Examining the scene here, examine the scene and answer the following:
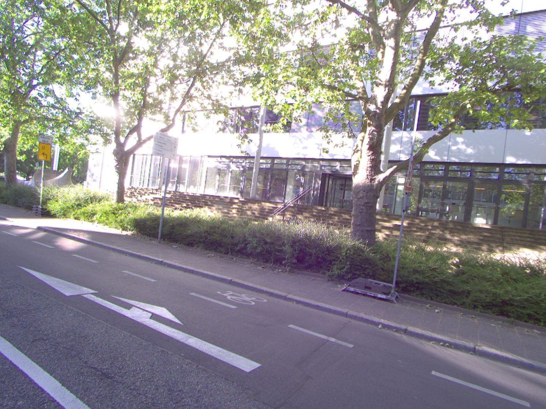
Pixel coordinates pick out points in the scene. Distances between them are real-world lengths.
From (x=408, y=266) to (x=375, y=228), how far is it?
52.0 inches

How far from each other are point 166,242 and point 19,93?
464 inches

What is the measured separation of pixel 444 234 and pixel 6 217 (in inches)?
699

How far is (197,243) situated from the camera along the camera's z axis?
420 inches

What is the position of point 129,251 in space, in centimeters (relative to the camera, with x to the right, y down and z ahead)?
(-409, 127, 940)

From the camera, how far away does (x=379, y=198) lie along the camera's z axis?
9.05 meters

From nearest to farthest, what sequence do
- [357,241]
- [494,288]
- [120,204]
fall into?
[494,288] → [357,241] → [120,204]

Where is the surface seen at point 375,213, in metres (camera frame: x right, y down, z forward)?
(2.62, 0.22, 8.75)

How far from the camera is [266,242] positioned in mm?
9978

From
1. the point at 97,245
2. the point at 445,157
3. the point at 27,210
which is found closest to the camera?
the point at 97,245

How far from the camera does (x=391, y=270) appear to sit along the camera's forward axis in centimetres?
793

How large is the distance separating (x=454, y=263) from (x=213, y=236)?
6686mm

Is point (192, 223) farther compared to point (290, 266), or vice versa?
point (192, 223)

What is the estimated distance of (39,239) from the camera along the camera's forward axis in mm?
9473

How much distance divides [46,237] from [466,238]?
593 inches

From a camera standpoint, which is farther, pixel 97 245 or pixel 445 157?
pixel 445 157

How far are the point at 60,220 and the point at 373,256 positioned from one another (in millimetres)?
13230

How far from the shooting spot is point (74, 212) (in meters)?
14.2

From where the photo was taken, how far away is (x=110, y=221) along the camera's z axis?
41.7 ft

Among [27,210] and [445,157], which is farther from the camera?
[445,157]

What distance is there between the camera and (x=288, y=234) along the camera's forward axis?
30.5 ft

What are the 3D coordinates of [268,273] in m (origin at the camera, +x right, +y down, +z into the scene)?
(-0.11, 1.70, 8.60)

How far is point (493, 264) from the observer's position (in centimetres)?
812
